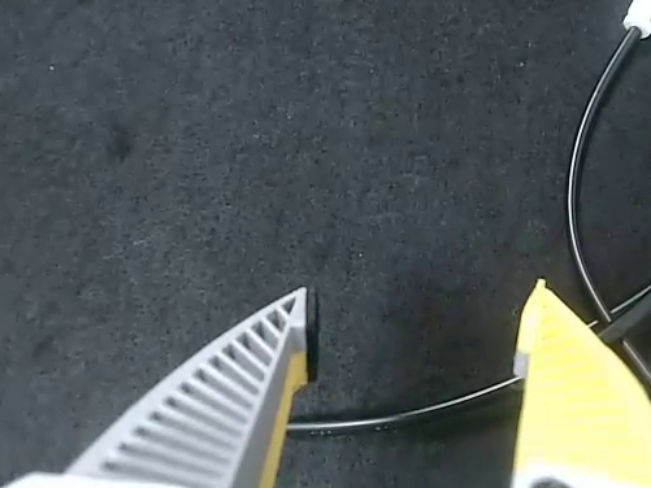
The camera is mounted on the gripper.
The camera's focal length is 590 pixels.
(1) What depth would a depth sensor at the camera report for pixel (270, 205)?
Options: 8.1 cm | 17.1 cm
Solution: 17.1 cm
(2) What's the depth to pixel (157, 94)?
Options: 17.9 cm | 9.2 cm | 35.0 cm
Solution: 17.9 cm
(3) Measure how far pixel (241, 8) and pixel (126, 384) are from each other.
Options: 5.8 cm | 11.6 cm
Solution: 11.6 cm
